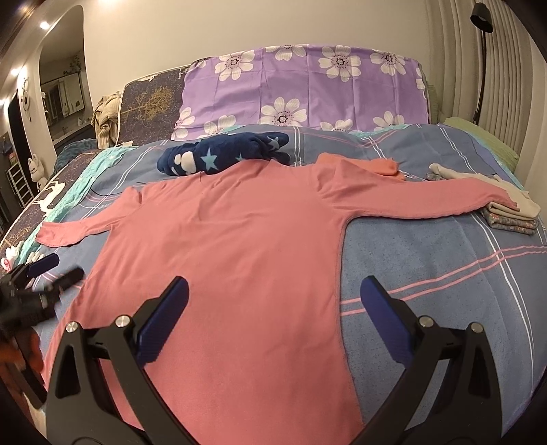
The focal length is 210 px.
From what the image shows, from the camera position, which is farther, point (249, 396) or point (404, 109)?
point (404, 109)

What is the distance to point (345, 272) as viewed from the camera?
22.9 cm

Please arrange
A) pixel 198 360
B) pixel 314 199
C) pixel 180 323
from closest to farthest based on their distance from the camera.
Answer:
pixel 198 360, pixel 180 323, pixel 314 199

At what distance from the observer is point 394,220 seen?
278mm

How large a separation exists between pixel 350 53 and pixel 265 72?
49.8 cm

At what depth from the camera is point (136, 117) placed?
3.334 ft

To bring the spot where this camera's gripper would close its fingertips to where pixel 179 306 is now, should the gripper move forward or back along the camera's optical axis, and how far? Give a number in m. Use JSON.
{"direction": "back", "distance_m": 0.033}

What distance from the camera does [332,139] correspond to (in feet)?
2.312

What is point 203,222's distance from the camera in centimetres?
31.6

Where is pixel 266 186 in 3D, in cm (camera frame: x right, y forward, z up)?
(-1.5, 38.4, 5.6)

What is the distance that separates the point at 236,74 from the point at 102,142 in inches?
37.97

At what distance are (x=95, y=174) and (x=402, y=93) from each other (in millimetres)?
1533

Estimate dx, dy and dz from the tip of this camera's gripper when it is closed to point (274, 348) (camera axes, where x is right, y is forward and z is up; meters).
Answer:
(-0.001, 0.036, -0.083)

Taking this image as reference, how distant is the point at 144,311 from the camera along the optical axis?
0.235 ft

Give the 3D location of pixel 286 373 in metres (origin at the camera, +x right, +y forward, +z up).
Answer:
(0.011, 0.144, -0.135)

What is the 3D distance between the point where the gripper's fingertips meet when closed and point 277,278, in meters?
0.103

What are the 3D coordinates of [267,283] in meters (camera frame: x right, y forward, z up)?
(-0.008, 0.223, -0.073)

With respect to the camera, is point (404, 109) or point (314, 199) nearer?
point (314, 199)

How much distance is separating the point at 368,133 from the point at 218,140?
0.682 m

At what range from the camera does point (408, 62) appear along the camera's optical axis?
81.0cm

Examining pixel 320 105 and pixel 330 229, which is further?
pixel 320 105

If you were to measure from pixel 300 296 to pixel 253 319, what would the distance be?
54mm

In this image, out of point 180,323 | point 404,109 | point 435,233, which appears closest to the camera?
point 180,323

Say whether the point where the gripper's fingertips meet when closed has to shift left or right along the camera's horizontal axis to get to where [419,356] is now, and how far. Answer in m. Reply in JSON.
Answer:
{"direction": "right", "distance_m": 0.046}

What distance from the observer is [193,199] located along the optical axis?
0.373 meters

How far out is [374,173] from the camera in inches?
14.52

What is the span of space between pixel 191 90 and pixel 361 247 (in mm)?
1220
